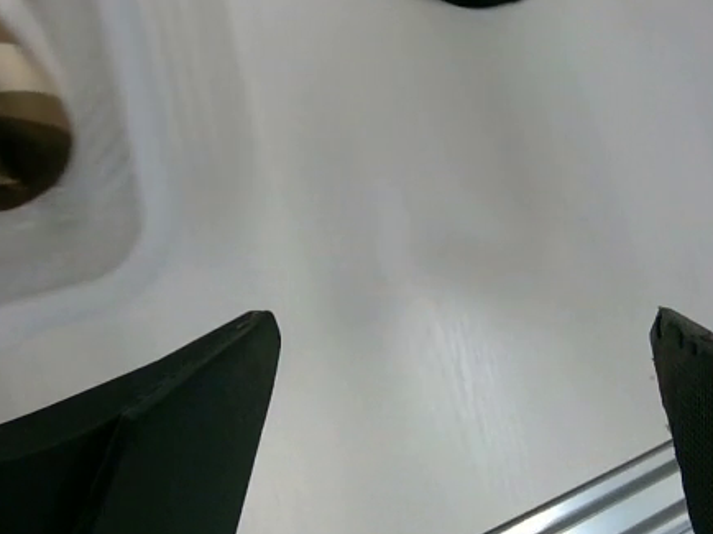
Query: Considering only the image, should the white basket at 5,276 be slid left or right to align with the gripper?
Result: Right
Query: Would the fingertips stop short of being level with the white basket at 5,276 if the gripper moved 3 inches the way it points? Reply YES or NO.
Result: YES
